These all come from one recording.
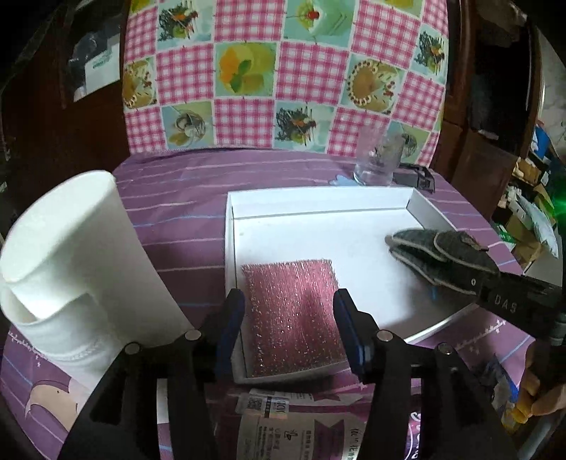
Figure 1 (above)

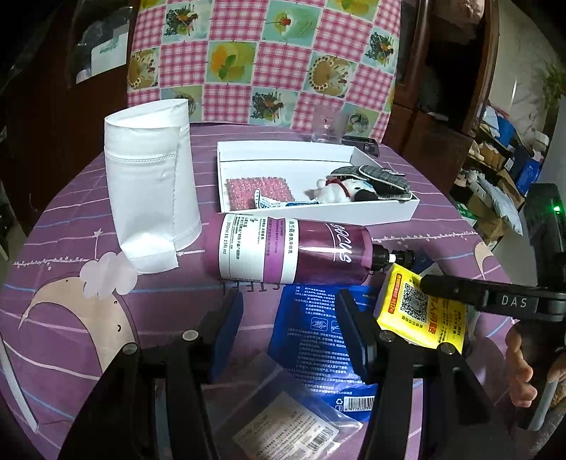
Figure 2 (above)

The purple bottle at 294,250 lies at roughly 6.2 in from the camera.
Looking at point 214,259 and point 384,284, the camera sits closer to point 214,259.
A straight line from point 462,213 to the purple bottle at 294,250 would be 45.3 in long.
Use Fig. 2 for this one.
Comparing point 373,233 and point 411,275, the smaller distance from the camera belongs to point 411,275.
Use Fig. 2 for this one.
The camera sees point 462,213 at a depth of 33.6 in.
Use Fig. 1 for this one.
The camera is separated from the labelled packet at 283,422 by 2.8 in.
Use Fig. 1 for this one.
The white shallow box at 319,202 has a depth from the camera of 10.5 in.
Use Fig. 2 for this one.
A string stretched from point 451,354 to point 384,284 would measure 4.9 in.
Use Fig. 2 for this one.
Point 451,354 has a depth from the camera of 2.2 in.
